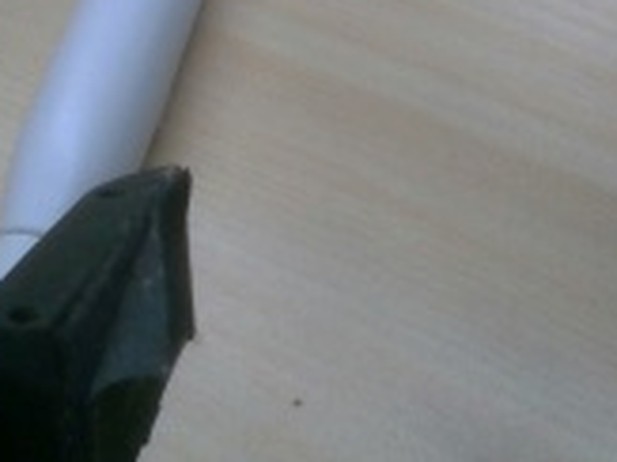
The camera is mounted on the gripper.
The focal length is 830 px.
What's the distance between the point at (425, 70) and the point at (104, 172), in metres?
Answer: 0.074 metres
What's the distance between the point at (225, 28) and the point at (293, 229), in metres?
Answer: 0.058 metres
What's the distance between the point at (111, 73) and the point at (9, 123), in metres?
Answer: 0.032 metres
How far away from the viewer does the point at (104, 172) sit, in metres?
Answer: 0.160 metres
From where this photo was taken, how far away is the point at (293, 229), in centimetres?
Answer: 16.6 centimetres
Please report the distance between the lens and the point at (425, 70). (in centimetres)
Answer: 18.5 centimetres
